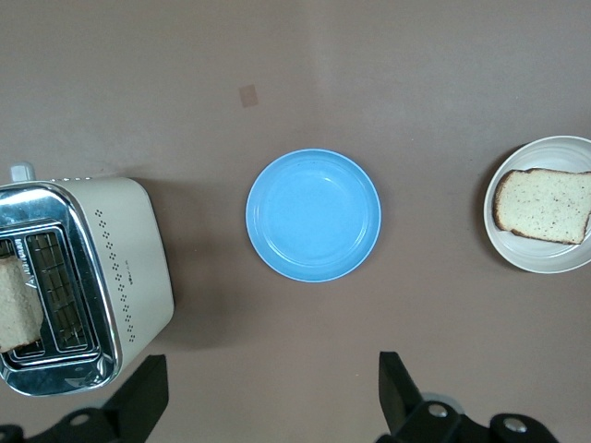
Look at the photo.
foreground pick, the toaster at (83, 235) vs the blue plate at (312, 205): The toaster
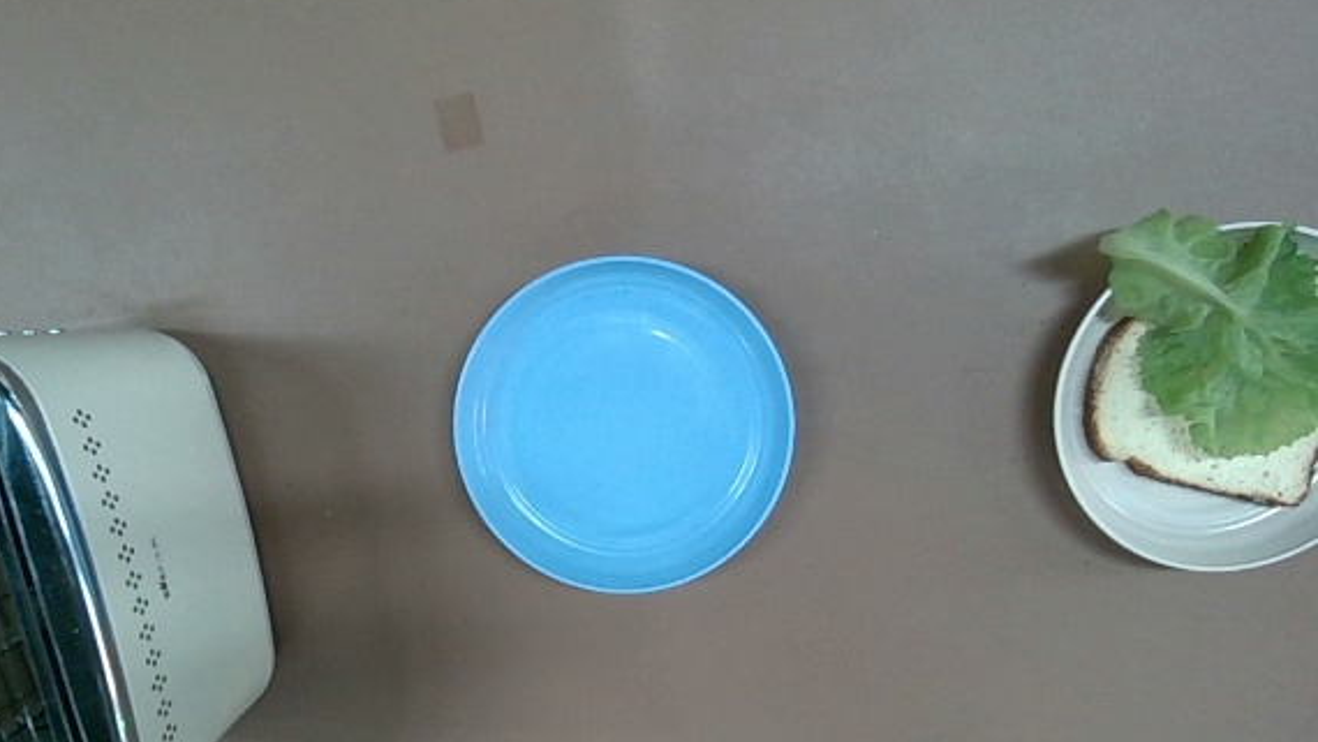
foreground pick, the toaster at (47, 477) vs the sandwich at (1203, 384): The toaster
